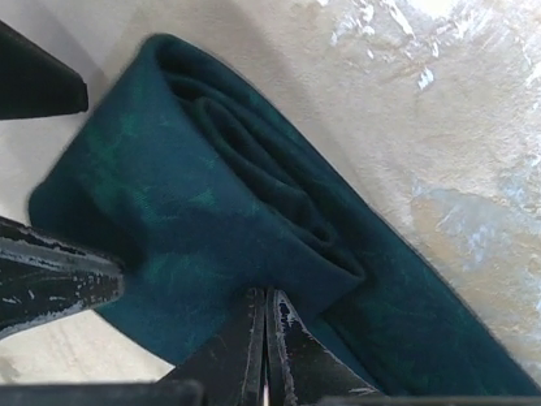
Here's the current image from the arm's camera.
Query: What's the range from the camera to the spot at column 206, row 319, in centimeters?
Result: I'd estimate 14.5 centimeters.
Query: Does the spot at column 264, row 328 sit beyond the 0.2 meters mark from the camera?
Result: No.
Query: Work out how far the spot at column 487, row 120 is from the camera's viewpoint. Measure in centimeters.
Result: Estimated at 14.6 centimeters.
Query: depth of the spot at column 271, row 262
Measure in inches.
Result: Depth: 5.5 inches.
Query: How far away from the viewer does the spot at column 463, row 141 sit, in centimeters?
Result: 14.9 centimeters or so.
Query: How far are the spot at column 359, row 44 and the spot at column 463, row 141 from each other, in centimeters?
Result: Estimated: 4.2 centimeters.
